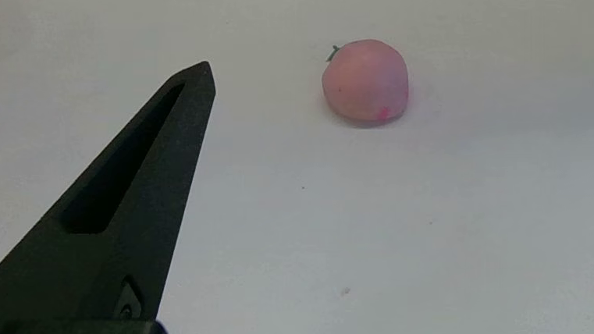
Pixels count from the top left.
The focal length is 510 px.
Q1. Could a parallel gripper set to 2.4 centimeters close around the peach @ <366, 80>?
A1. nope

